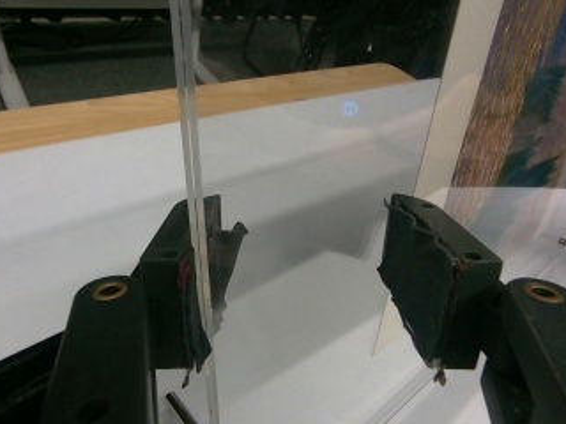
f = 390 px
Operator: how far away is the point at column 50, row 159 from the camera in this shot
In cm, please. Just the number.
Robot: 27.8
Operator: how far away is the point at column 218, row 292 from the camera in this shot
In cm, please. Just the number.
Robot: 8.7
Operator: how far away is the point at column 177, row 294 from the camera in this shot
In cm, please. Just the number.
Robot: 7.4
